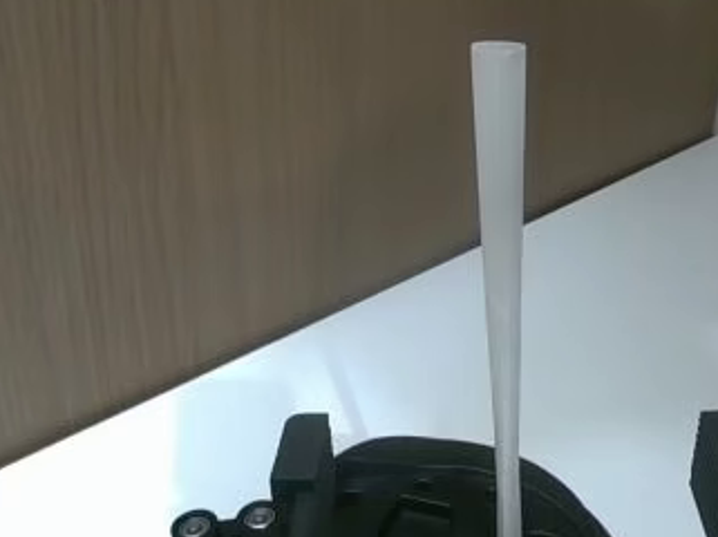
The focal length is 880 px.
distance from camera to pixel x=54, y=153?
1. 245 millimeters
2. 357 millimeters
2

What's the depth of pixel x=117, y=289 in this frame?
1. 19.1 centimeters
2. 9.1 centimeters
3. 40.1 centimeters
3

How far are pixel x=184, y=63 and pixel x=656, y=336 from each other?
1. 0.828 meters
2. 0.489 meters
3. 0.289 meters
3

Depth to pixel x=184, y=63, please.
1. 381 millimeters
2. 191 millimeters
1

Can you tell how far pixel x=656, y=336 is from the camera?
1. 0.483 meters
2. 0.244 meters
1

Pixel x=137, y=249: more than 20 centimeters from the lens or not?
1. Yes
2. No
1

